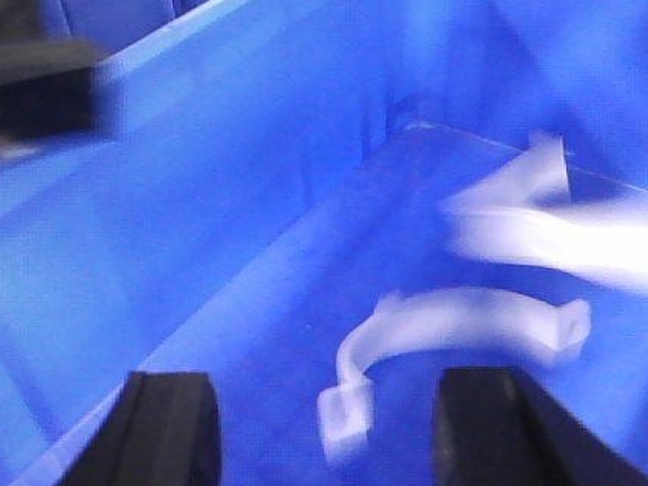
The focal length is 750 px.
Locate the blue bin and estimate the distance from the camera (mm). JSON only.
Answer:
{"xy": [140, 197], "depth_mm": 349}

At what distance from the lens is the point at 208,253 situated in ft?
1.342

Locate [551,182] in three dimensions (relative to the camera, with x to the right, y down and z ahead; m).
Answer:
(0.144, -0.038, 0.475)

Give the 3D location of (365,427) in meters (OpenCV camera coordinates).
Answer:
(0.020, 0.090, 0.367)

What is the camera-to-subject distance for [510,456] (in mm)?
93

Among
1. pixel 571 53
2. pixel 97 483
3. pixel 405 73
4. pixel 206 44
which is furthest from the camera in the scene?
pixel 405 73

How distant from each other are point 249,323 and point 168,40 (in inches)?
6.31

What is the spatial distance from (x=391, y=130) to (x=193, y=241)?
19.6 centimetres

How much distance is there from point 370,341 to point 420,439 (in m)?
0.061

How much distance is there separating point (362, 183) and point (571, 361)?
0.180m

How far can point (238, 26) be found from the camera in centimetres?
36.6

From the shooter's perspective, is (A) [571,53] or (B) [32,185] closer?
(B) [32,185]

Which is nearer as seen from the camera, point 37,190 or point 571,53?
point 37,190

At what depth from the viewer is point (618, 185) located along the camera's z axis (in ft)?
1.581

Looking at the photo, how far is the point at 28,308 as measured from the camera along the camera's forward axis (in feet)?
1.048

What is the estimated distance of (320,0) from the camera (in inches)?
16.27

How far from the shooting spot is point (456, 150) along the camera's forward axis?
51.6 cm

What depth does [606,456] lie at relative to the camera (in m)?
0.088
